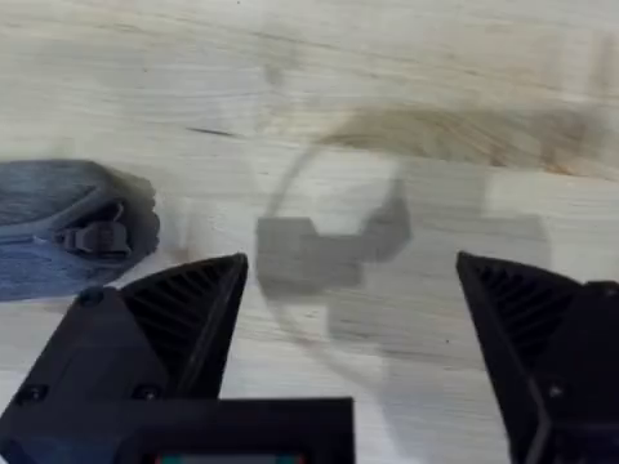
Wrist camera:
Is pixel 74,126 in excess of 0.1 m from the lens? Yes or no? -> Yes.
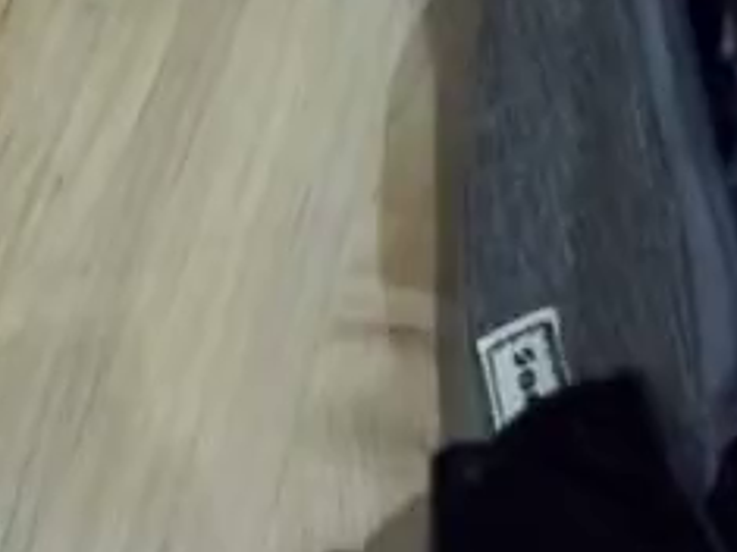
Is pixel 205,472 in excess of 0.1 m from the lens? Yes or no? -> Yes.
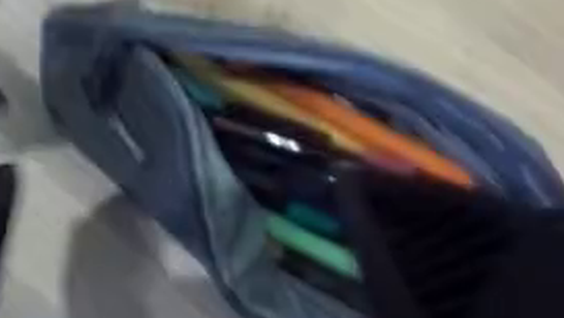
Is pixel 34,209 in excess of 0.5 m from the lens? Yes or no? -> No.
